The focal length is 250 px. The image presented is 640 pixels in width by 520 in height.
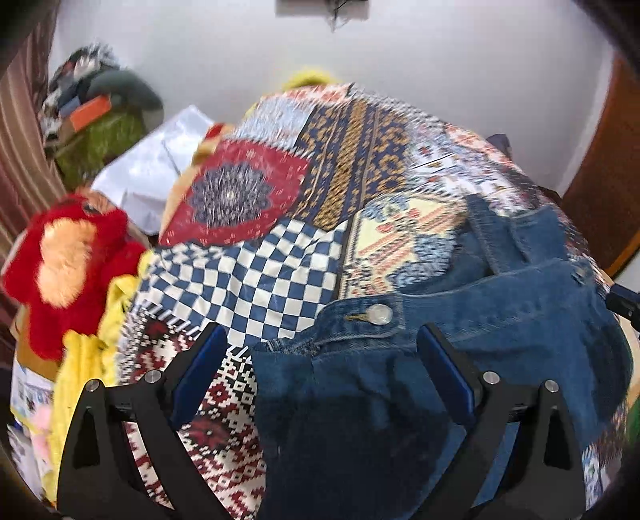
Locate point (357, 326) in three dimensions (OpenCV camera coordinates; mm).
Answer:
(26, 49, 168)

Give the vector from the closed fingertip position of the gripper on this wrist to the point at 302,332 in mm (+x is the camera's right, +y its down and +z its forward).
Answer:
(-16, 32, 83)

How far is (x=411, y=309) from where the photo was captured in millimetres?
173

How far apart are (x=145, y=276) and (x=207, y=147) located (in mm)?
260

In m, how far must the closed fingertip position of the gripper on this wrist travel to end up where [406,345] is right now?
0.074

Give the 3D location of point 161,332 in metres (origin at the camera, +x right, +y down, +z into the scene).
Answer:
(-0.141, 0.067, 0.177)

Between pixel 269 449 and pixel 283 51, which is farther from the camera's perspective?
pixel 283 51

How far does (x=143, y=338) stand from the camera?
0.534 feet

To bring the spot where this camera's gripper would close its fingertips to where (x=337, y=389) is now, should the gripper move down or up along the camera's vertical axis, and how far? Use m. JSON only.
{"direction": "down", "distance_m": 0.065}

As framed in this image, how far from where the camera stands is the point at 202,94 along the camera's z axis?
3.305ft

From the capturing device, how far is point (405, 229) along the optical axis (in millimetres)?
246

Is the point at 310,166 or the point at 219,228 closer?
the point at 219,228

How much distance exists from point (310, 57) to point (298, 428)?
1.330m

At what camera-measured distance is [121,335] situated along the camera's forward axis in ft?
0.543

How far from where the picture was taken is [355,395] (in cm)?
15.9

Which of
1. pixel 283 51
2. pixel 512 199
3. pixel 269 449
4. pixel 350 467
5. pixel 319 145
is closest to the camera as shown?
pixel 350 467

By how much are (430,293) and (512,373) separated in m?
0.102

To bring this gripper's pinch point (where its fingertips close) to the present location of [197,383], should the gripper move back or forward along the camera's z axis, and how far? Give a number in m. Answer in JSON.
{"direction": "back", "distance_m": 0.056}

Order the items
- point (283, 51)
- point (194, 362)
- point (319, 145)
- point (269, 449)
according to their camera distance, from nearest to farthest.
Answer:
point (194, 362), point (269, 449), point (319, 145), point (283, 51)

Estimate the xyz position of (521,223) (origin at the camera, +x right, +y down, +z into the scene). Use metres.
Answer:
(0.226, -0.039, 0.206)

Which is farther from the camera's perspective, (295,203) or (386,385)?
(295,203)

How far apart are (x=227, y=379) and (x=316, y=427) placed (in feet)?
0.297

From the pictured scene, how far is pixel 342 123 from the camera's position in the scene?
0.394m

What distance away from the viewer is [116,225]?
30.1 cm

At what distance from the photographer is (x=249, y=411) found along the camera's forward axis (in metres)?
0.184

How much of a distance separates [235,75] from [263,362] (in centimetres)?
133.1

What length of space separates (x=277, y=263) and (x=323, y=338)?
8.6cm
